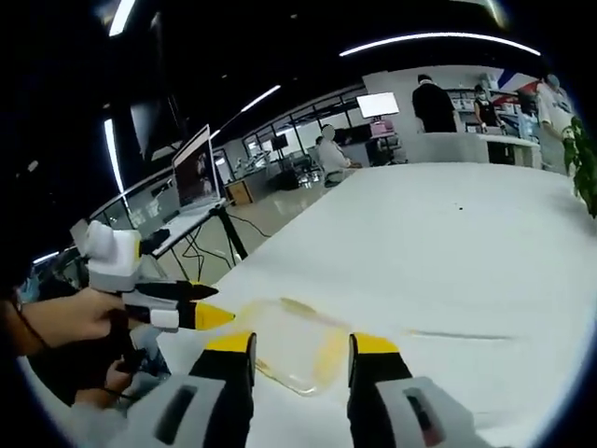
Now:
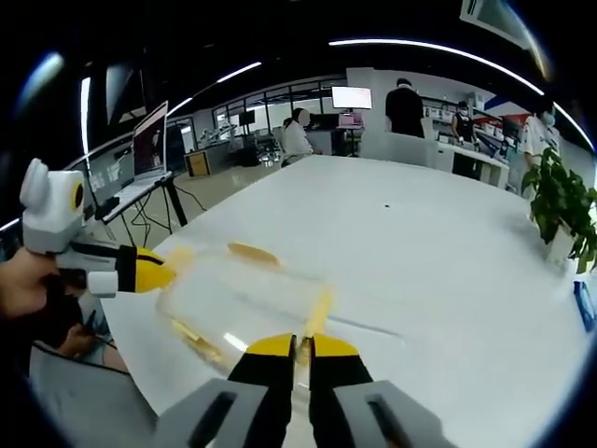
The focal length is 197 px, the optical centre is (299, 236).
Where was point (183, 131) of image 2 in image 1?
[217, 162]
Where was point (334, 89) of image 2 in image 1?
[359, 99]
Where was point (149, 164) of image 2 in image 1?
[198, 193]
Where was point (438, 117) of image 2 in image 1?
[461, 107]
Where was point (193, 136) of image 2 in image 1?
[228, 167]
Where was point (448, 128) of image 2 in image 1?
[472, 117]
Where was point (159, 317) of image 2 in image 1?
hidden
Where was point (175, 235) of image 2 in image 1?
[241, 267]
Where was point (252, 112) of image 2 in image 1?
[283, 136]
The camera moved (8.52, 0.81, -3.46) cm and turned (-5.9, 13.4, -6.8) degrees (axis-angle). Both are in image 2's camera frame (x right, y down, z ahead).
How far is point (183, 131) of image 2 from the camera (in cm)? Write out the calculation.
In image 1: (217, 162)
Lens distortion: too large to triangulate
Depth by eye: about 438.7 cm
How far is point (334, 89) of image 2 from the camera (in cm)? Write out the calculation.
In image 1: (359, 99)
Lens distortion: too large to triangulate
Depth by eye: about 201.8 cm
